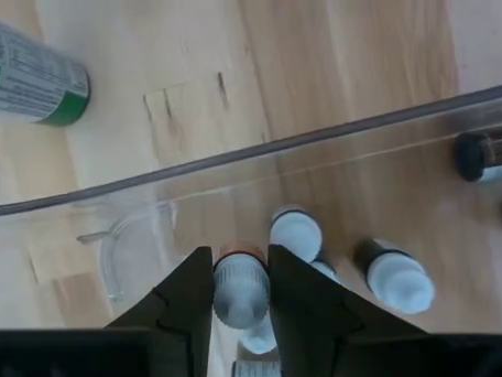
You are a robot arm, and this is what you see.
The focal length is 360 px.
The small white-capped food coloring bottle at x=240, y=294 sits 0.02 metres from the gripper's fingertips.
